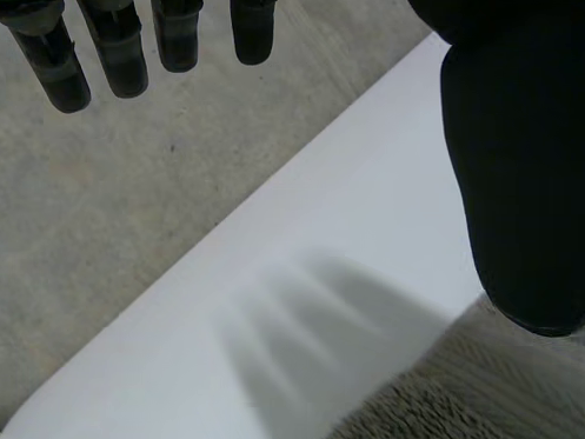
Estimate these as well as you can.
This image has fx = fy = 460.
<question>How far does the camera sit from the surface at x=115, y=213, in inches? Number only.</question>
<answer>19.9</answer>
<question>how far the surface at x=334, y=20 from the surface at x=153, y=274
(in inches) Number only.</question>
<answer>14.4</answer>
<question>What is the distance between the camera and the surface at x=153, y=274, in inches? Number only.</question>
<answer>20.9</answer>
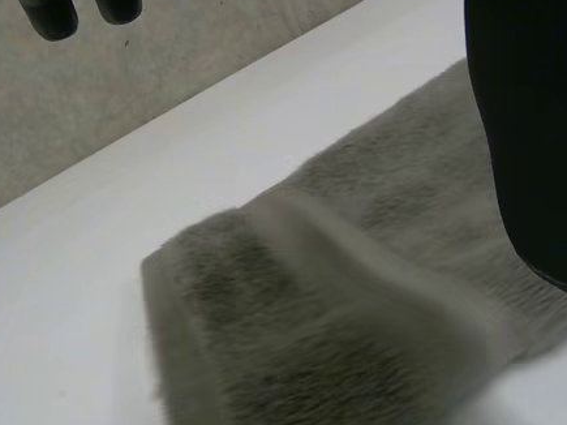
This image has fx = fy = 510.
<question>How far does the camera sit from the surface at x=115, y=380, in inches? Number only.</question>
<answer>11.5</answer>
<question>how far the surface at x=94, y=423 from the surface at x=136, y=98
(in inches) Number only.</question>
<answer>18.6</answer>
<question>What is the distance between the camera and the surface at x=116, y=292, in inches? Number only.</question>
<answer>14.4</answer>
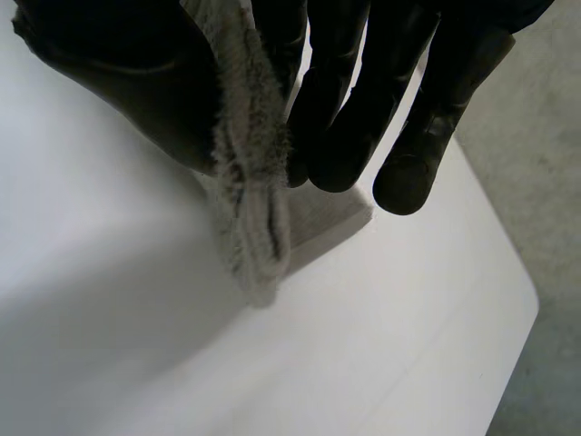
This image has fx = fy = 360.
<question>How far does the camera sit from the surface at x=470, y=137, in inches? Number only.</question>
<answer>26.4</answer>
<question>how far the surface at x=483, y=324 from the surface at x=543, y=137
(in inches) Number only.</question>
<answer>13.4</answer>
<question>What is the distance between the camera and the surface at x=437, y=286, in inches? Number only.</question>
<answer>17.8</answer>
